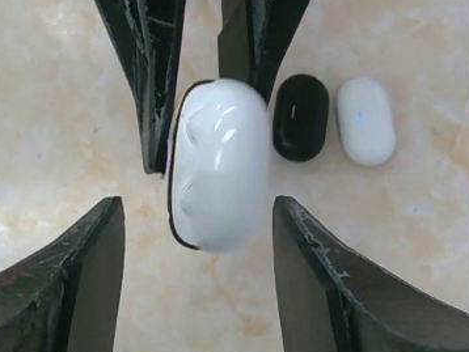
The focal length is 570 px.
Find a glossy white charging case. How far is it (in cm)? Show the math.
Location: (219, 202)
Edge pixels: (217, 252), (221, 79)
Size in the image = √((221 - 217)² + (252 - 79)²) = 173 px
Actual size ≈ 5.3 cm
Depth = focal length × actual size / size in the image = 570 × 5.3 / 173 = 17.5 cm
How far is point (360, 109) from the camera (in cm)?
41.9
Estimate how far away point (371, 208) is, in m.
0.426
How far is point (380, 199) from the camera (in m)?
0.428
